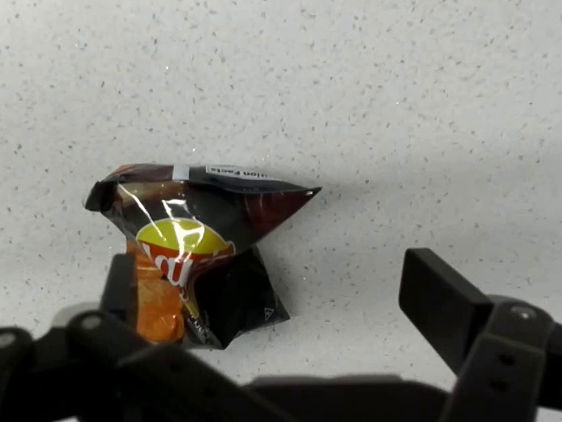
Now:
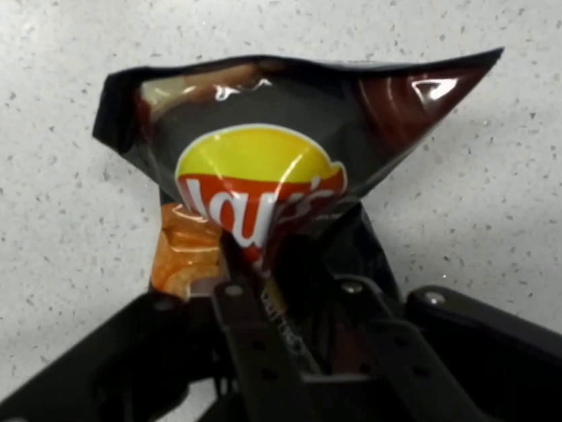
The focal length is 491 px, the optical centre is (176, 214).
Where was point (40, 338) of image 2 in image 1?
[34, 307]
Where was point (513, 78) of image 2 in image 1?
[356, 157]
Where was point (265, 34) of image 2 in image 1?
[196, 117]
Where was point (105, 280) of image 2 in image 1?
[80, 272]
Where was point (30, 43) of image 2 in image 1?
[33, 112]
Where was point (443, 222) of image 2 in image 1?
[305, 245]
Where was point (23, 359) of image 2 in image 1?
[22, 320]
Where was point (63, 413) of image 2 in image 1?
on the gripper
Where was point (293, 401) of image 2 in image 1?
on the gripper
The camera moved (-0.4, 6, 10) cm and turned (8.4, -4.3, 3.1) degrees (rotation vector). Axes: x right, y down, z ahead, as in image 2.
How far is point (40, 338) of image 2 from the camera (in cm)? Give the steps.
In image 1: (34, 307)
Lens distortion: small
Without the rotation = (34, 307) rotated by (-8.4, 4.3, -3.1) degrees = (76, 389)
Parallax in y = 389 - 338 = 51 px
Pixels from centre = 389 - 214 = 175 px
Depth = (focal length × move down - pixels from centre × move ahead) / parallax = (491 × 6 - 175 × 10) / 51 = (2946 - 1750) / 51 = 1196 / 51 = 23.5 cm
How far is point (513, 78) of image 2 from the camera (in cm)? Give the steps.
In image 1: (356, 157)
Lens distortion: small
Without the rotation = (356, 157) rotated by (-8.4, 4.3, -3.1) degrees = (396, 218)
Parallax in y = 218 - 78 = 140 px
Pixels from centre = 218 - 214 = 4 px
Depth = (focal length × move down - pixels from centre × move ahead) / parallax = (491 × 6 - 4 × 10) / 140 = (2946 - 40) / 140 = 2906 / 140 = 20.8 cm
